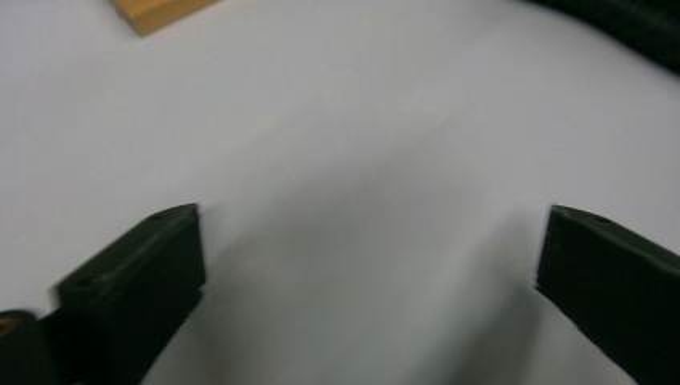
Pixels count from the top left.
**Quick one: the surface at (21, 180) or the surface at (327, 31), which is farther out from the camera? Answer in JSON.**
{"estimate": "surface at (327, 31)"}

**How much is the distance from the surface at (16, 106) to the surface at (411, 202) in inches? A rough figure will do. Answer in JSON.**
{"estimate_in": 6}

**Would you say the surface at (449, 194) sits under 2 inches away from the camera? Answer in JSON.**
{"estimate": false}

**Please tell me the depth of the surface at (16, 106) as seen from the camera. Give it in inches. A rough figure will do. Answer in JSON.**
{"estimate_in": 5}

